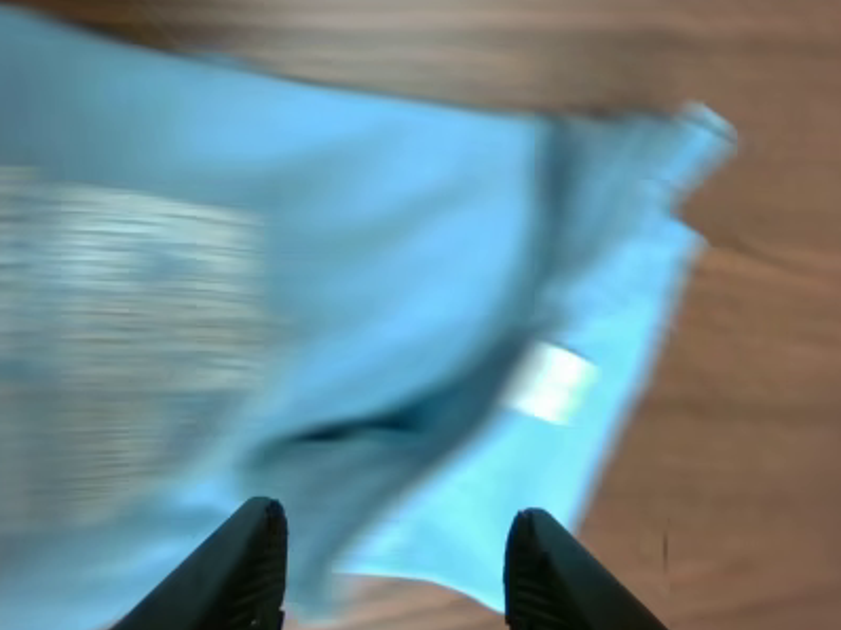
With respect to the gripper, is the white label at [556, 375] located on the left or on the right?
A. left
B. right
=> B.
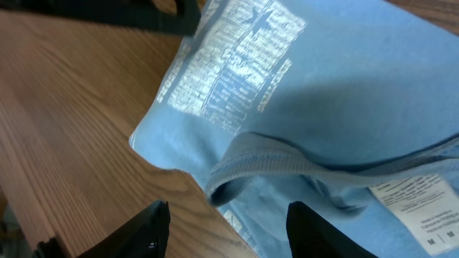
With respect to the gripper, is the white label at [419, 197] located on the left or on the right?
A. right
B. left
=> A.
